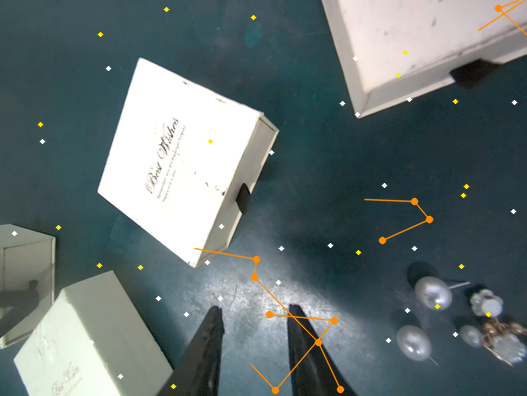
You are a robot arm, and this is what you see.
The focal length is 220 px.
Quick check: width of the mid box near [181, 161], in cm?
To fit around the mid box near [181, 161], the fingers should spread 8.5 cm.

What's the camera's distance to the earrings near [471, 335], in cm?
Looking through the camera, the earrings near [471, 335] is about 10.2 cm away.

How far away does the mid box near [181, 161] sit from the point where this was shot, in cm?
The mid box near [181, 161] sits 11.4 cm from the camera.

